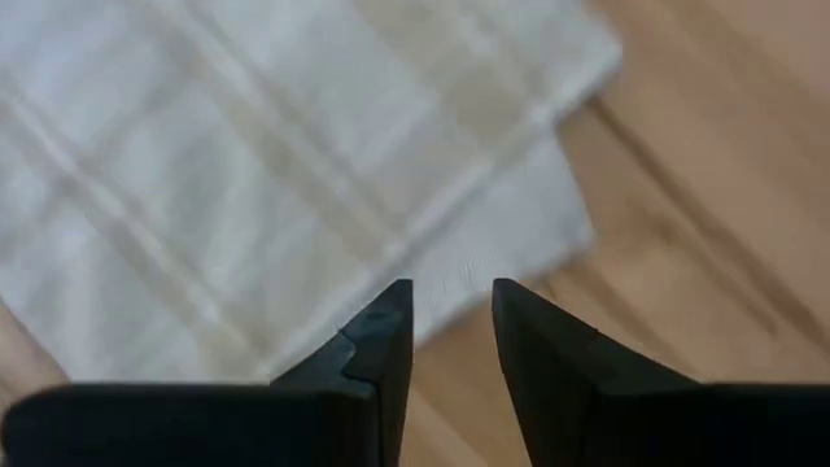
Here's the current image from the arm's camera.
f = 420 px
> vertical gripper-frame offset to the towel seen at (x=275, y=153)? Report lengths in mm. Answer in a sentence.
From the hand camera's perspective, the towel seen at (x=275, y=153) is offset from the gripper centerline by 24 mm up.
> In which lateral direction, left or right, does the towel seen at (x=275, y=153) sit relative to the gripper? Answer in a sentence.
In the photo, the towel seen at (x=275, y=153) is found to the left of the gripper.
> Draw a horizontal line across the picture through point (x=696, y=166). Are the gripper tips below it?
Yes.
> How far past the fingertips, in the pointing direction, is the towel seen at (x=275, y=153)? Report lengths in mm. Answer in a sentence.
Along where the gripper points, the separation between its tips and the towel seen at (x=275, y=153) is 86 mm.
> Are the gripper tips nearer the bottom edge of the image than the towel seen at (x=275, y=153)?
Yes.
